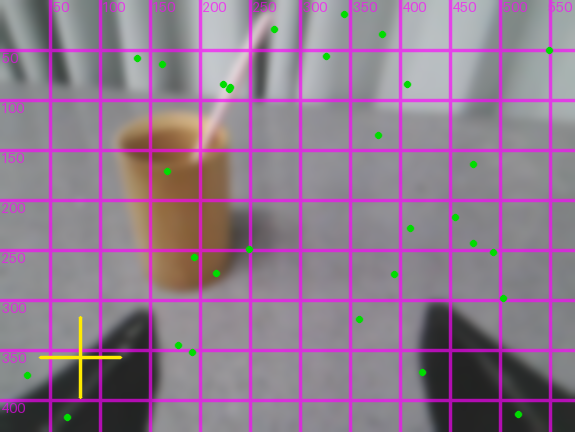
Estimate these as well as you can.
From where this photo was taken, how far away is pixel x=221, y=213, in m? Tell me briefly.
0.399 metres.
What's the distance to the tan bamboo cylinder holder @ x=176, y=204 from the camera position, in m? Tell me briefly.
Estimated at 0.366 metres.
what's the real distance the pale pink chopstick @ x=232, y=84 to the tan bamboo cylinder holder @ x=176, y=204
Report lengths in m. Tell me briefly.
I get 0.101 metres.
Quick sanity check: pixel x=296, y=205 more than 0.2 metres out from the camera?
Yes
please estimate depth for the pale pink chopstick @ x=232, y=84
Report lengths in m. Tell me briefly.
It's about 0.382 metres away.
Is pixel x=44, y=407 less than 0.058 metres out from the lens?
No
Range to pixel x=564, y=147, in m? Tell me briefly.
Somewhere near 0.646 metres.
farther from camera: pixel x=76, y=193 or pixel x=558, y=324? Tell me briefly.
The more distant is pixel x=76, y=193.
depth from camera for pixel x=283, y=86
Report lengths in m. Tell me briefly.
It's about 0.708 metres away.
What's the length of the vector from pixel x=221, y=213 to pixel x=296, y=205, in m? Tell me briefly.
That's roughly 0.145 metres.
